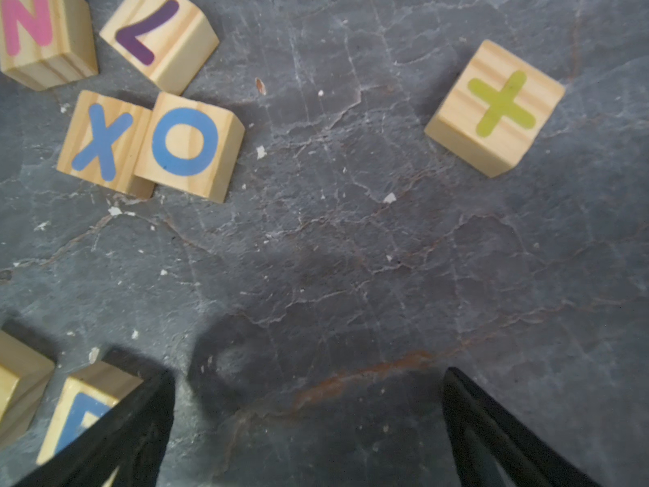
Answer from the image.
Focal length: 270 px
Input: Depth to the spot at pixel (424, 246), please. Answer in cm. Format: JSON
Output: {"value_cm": 10.4}
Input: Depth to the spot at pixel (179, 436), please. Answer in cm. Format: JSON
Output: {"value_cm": 10.3}
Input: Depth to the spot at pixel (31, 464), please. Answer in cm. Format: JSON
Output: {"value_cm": 10.3}
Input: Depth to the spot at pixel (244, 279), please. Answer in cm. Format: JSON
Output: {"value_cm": 10.5}
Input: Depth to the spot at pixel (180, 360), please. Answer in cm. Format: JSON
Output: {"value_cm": 10.4}
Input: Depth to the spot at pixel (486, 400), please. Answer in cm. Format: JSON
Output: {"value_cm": 8.1}
